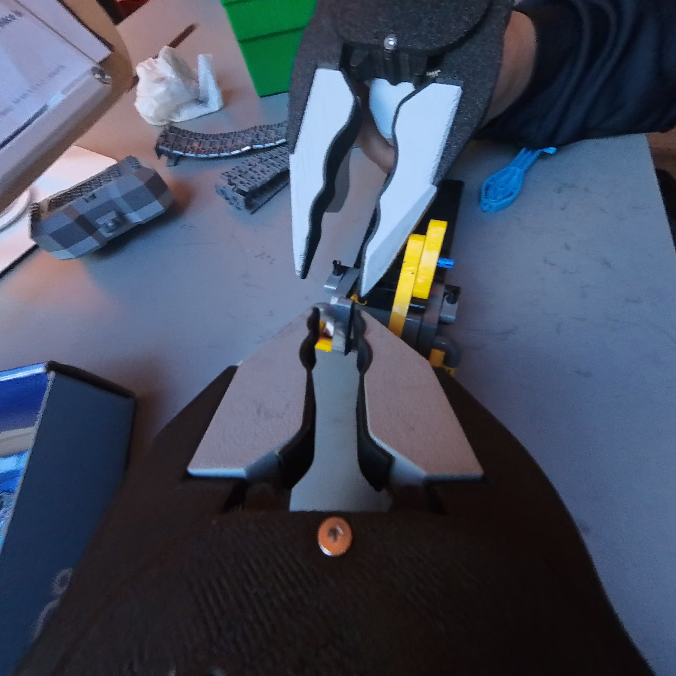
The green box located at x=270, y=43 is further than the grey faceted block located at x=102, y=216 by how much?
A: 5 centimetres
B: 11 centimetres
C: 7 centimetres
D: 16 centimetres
C: 7 centimetres
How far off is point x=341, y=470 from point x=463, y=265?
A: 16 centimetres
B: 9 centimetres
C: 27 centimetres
A: 16 centimetres
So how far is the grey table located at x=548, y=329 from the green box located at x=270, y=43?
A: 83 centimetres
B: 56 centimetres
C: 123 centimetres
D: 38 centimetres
D: 38 centimetres
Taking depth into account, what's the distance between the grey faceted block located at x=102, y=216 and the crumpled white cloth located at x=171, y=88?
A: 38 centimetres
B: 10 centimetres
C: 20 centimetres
C: 20 centimetres
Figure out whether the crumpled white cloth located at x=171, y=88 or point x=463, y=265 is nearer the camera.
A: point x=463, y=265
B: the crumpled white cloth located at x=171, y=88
A: point x=463, y=265
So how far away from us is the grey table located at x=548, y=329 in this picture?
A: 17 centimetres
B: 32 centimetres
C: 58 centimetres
A: 17 centimetres
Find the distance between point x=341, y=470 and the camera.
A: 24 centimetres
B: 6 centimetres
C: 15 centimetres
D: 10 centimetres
C: 15 centimetres
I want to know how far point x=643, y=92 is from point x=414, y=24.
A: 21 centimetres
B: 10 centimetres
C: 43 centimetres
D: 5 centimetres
A: 21 centimetres
